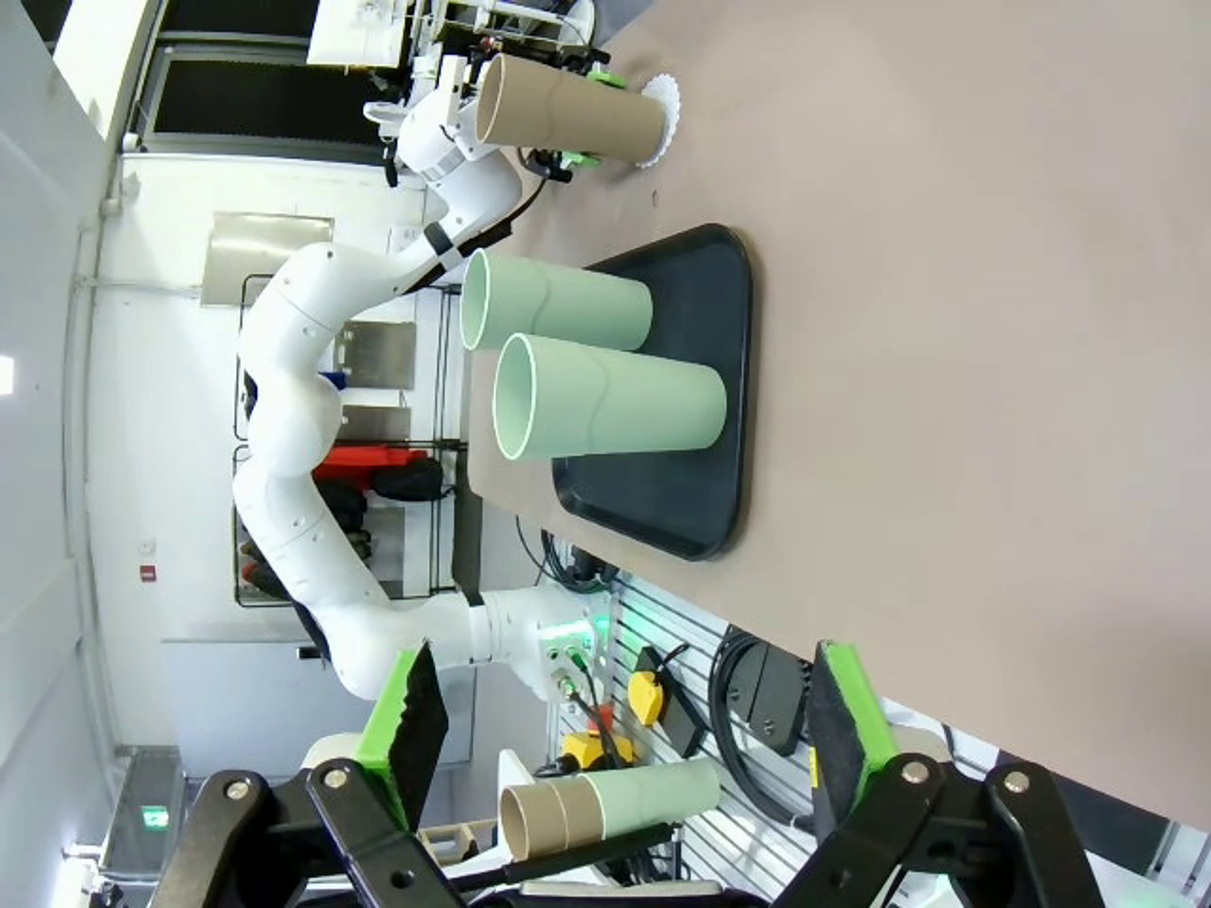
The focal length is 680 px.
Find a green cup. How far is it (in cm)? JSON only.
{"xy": [570, 398], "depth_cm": 44.1}
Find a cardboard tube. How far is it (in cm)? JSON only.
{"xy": [536, 104], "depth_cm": 52.5}
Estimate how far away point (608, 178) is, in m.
0.69
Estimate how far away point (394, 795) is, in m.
0.10
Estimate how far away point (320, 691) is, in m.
3.77
